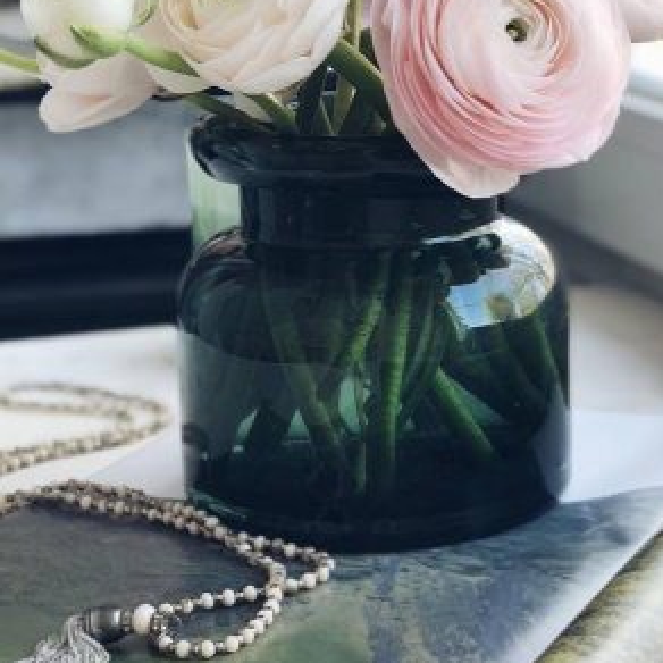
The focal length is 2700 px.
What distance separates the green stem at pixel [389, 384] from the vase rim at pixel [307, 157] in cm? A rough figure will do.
Looks like 8 centimeters.
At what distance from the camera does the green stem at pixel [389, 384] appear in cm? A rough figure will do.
The green stem at pixel [389, 384] sits about 86 centimeters away.
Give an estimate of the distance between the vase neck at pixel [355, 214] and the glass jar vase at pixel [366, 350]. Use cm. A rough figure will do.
Looks like 4 centimeters.
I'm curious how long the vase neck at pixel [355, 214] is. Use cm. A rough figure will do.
I'd guess 8 centimeters.
